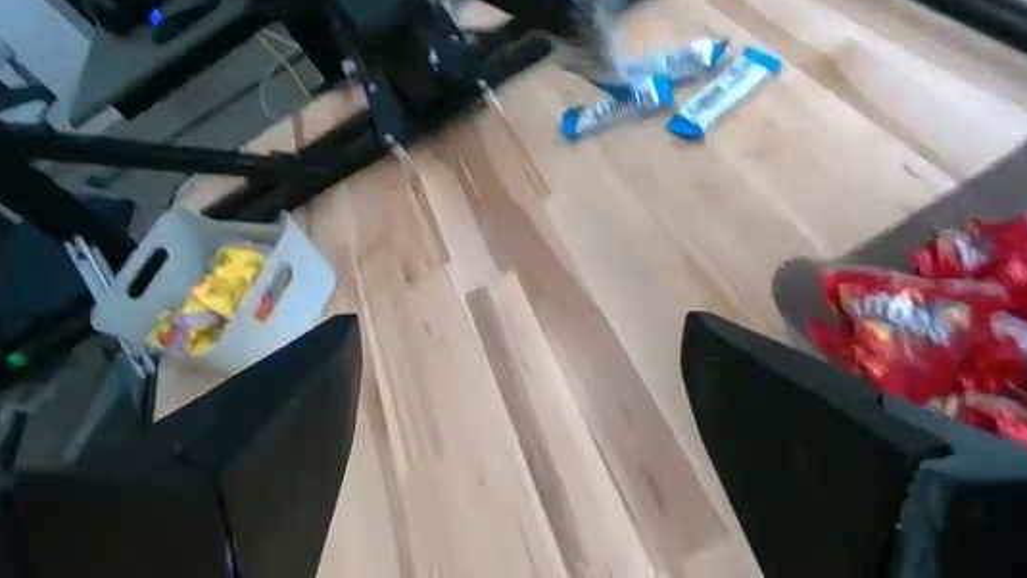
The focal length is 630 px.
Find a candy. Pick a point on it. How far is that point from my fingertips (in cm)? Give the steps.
Where the fingertips would meet: at (531, 337), depth: about 10.9 cm
Candy: at (755, 66), depth: about 49.1 cm
Forward = object depth - fingertip depth = 49.1 - 10.9 = 38.2 cm
Right of the fingertips: about 21.5 cm
Down from the fingertips: about -14.9 cm
Straight-line distance = sqrt(forward^2 + right^2 + down^2) = sqrt(38.2^2 + 21.5^2 + (-14.9)^2) = 46.3 cm
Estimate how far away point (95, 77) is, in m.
1.038
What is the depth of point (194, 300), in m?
0.577
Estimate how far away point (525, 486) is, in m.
0.379
